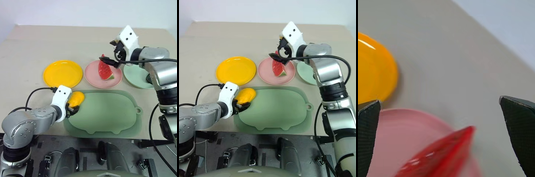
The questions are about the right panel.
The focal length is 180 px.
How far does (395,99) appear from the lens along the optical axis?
0.285m

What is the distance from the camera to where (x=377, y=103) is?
93 millimetres

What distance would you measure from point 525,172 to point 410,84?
0.262 m

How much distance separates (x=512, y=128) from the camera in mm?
93

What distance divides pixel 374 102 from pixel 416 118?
0.180 metres

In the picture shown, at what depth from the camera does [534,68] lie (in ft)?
1.723

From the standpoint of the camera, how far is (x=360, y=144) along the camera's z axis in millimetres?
67

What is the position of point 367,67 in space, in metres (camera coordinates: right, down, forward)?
(-0.148, -0.040, 0.314)

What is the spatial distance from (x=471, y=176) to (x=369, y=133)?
203mm

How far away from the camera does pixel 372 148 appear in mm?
82

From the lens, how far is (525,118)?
3.21 inches

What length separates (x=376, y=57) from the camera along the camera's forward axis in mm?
327

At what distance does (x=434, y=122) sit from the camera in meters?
0.270

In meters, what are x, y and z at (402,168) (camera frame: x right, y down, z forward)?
(-0.054, 0.100, 0.211)

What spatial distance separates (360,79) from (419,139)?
0.148 m

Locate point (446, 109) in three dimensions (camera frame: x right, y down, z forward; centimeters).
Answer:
(0.0, 3.8, 31.5)

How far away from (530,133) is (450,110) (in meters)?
0.241
